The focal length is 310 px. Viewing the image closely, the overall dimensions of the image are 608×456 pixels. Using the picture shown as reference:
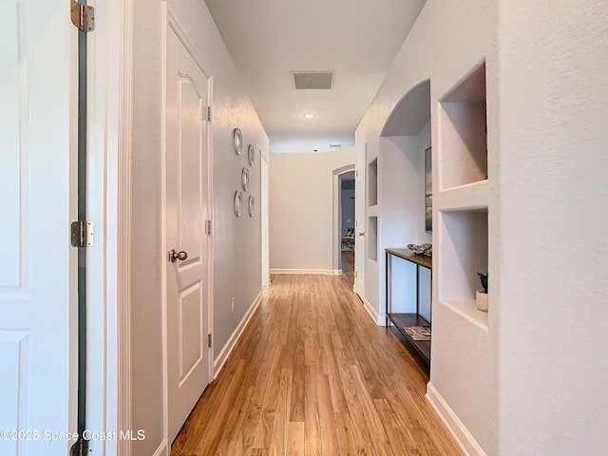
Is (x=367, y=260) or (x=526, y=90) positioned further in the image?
(x=367, y=260)

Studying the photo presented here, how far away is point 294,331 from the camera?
3137 millimetres

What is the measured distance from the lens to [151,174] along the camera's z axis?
1.33 meters

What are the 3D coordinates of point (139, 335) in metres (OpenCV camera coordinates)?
(-0.66, 0.43, 1.22)

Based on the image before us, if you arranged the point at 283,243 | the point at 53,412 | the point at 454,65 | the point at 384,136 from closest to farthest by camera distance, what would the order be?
the point at 53,412
the point at 454,65
the point at 384,136
the point at 283,243

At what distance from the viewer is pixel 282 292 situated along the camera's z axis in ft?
16.3

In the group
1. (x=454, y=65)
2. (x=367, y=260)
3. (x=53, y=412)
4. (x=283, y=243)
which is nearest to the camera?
(x=53, y=412)

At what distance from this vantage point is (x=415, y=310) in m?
3.23

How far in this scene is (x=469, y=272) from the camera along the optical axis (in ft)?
5.95

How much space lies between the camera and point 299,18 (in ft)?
8.05

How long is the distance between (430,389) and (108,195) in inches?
79.0

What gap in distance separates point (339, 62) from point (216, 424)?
10.8 feet

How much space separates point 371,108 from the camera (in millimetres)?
3791

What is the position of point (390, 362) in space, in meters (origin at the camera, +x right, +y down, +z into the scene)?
(0.69, 1.07, 2.43)

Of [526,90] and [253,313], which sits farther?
[253,313]

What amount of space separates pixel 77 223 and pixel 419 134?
311cm

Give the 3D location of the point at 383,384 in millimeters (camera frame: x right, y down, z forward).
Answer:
(543, 1069, 2088)

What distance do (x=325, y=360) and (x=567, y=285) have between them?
177 centimetres

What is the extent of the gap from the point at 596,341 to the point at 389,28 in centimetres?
262

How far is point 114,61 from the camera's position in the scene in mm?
1076

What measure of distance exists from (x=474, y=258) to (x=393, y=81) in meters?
1.84

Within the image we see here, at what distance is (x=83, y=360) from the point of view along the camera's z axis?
108cm
